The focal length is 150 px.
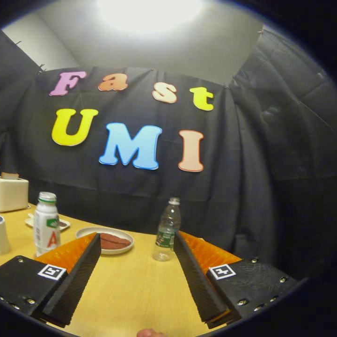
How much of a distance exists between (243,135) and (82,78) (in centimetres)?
130.1

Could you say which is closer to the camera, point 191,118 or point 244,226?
point 244,226

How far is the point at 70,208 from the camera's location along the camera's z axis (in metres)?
0.746

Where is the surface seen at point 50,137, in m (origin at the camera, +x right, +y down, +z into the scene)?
(-0.772, -0.255, 0.783)

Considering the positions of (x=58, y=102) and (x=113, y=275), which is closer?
(x=113, y=275)

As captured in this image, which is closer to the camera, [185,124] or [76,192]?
[76,192]

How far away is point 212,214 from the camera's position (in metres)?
0.867

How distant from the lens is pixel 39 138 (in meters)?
0.766

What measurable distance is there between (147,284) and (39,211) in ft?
0.982

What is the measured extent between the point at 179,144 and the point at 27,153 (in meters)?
1.060

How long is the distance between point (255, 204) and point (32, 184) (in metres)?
1.380

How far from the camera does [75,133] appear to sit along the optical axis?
820 mm

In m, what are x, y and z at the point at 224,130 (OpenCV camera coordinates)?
(0.394, -0.298, 0.985)

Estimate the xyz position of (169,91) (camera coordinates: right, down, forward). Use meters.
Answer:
(0.038, -0.636, 0.985)

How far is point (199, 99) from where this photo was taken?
1.019m

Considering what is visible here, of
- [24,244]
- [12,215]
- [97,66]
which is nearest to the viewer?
[24,244]

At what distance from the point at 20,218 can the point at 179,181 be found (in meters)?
0.860

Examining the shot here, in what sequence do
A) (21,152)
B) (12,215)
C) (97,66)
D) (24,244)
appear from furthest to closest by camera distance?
(97,66) → (21,152) → (12,215) → (24,244)

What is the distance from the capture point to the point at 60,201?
0.740 m

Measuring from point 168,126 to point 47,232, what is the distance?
0.881 m

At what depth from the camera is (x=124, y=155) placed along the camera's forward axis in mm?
850

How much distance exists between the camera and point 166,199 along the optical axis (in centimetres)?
85.5

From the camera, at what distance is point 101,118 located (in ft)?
2.832
